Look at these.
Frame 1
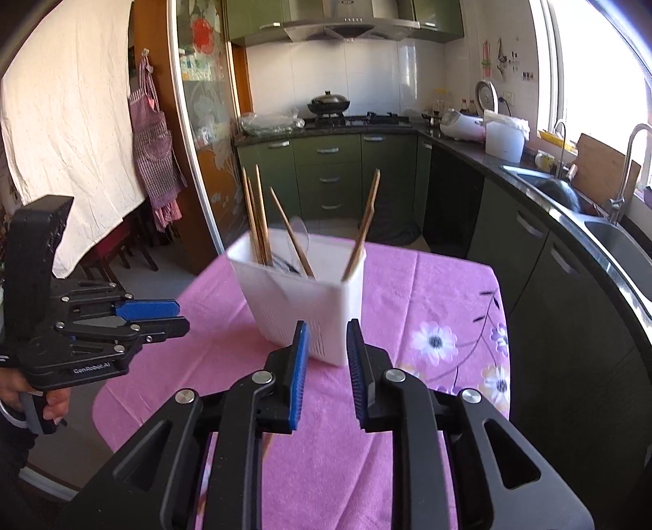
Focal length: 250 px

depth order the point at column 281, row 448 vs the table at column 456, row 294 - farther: the table at column 456, row 294
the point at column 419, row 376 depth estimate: 29.1 cm
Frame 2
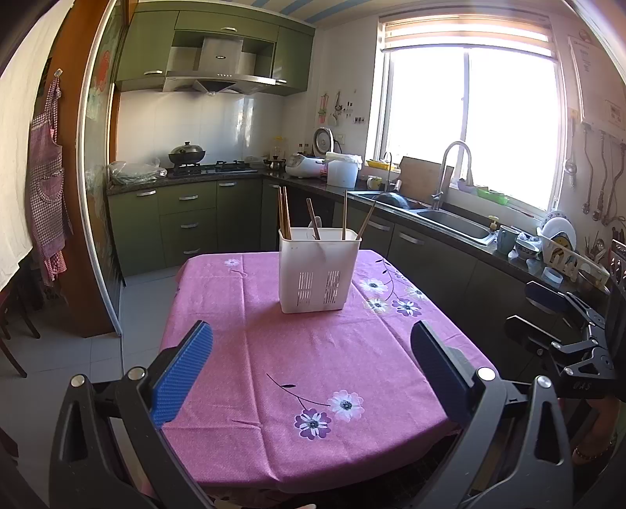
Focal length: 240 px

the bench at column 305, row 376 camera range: 33.3 cm
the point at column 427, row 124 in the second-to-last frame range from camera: 165.4 cm
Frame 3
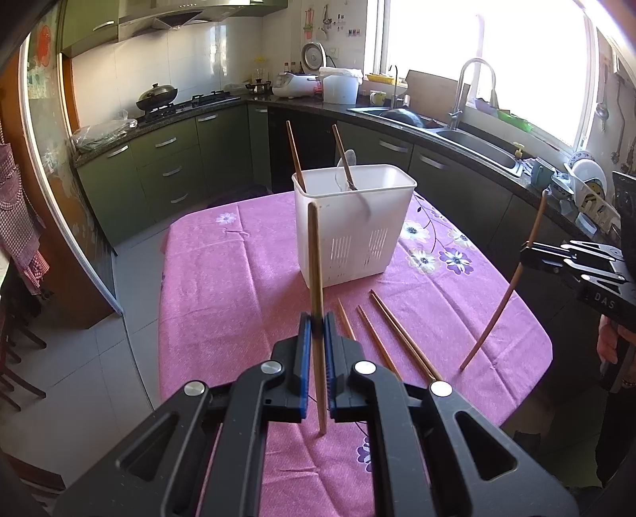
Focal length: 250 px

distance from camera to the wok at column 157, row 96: 109.5 cm
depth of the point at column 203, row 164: 154.0 cm
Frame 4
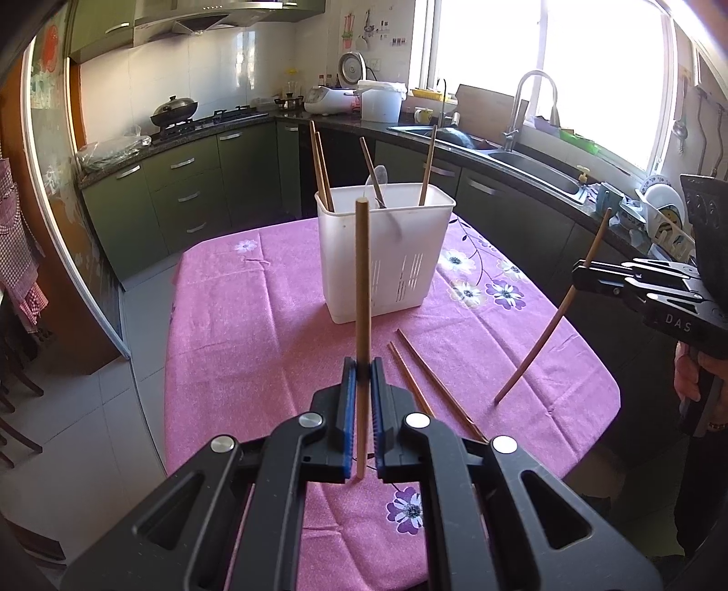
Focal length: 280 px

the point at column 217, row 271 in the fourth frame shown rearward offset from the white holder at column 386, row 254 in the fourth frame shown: 12.6 cm
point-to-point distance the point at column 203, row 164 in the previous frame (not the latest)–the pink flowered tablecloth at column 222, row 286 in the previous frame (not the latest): 154.8 cm
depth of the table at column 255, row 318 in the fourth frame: 35.6 cm
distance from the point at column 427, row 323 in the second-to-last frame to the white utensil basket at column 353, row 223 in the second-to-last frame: 17.8 cm
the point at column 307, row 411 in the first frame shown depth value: 27.2 cm
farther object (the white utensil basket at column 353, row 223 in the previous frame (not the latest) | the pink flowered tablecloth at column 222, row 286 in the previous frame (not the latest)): the pink flowered tablecloth
